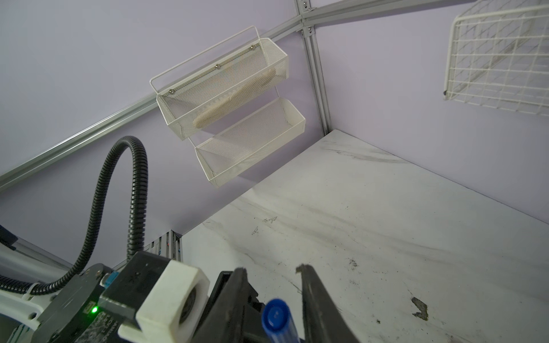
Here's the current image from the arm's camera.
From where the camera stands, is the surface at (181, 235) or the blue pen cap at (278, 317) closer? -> blue pen cap at (278, 317)
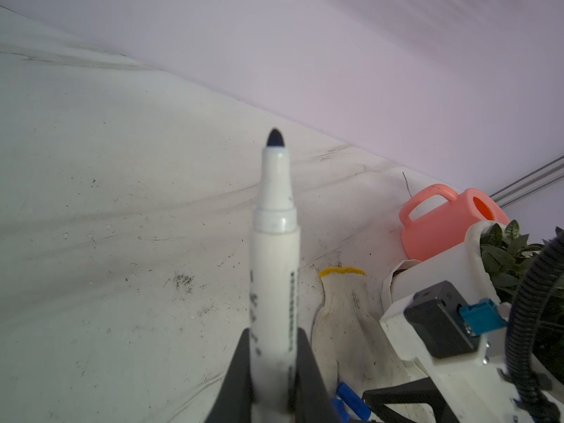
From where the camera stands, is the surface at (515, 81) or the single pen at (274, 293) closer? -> single pen at (274, 293)
